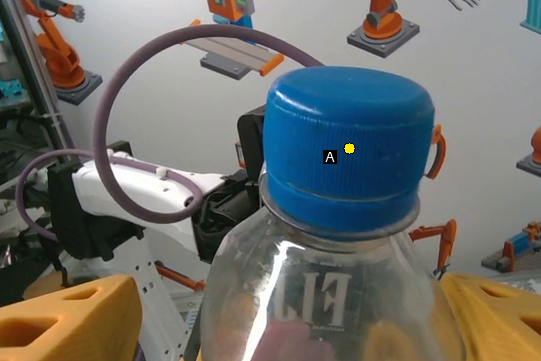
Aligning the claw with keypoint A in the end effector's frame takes 0.5 in to the right and 1.6 in up.
